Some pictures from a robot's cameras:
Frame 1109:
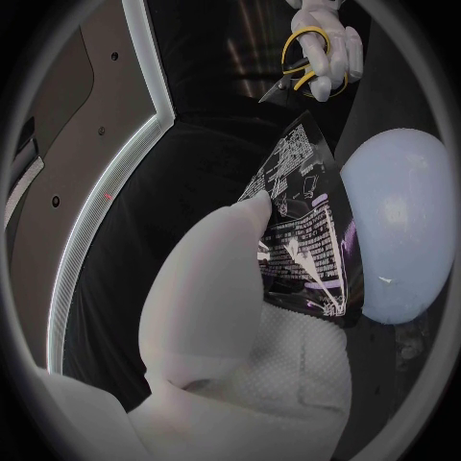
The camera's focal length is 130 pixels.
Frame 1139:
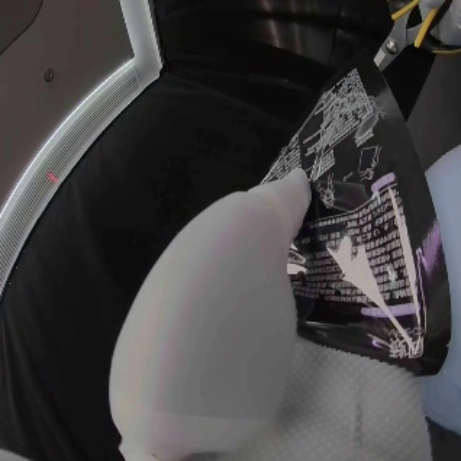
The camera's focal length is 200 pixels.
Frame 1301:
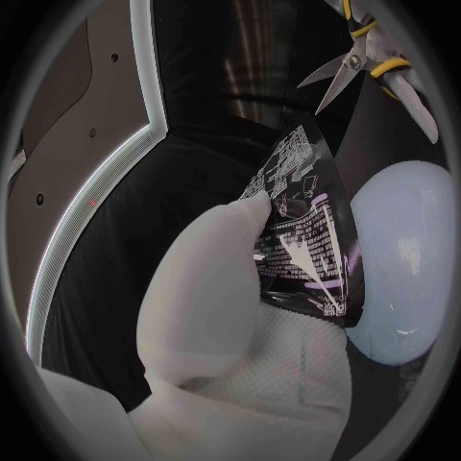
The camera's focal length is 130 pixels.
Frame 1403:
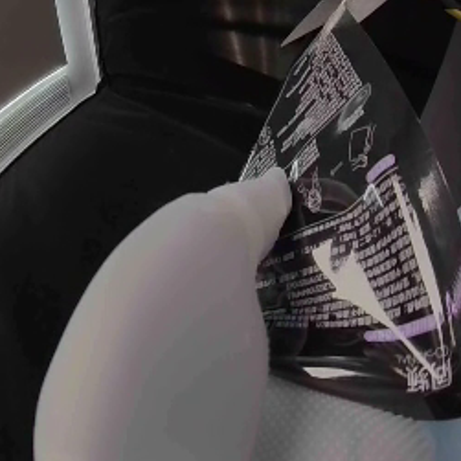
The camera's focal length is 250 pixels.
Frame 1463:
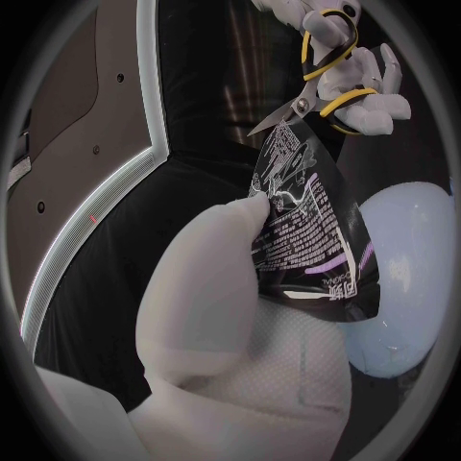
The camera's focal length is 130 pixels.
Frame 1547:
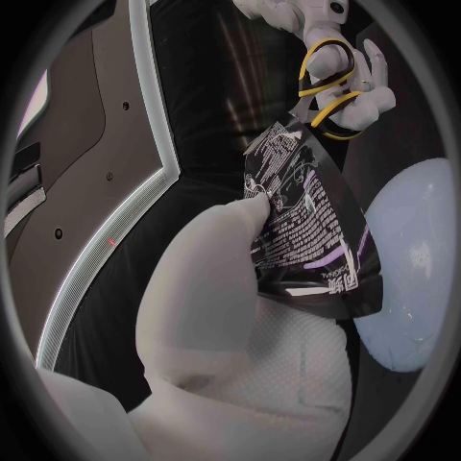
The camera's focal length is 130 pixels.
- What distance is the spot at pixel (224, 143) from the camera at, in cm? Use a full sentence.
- Relative to the camera, the spot at pixel (224, 143) sits at a depth of 118.0 centimetres.
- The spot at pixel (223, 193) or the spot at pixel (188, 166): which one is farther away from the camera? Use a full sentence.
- Between the spot at pixel (223, 193) and the spot at pixel (188, 166), the one lying at greater depth is the spot at pixel (188, 166).
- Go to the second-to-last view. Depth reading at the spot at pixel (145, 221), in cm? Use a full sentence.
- Looking through the camera, the spot at pixel (145, 221) is about 88.8 centimetres away.
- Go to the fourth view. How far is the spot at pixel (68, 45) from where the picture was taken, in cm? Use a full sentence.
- By my estimate, the spot at pixel (68, 45) is 105.8 centimetres from the camera.
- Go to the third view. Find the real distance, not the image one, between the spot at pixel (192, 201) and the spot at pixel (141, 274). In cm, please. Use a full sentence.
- The segment joining the spot at pixel (192, 201) and the spot at pixel (141, 274) has a length of 50.0 centimetres.
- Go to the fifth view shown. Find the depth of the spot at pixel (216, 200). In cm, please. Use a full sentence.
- The distance from the camera to the spot at pixel (216, 200) is 105.0 centimetres.
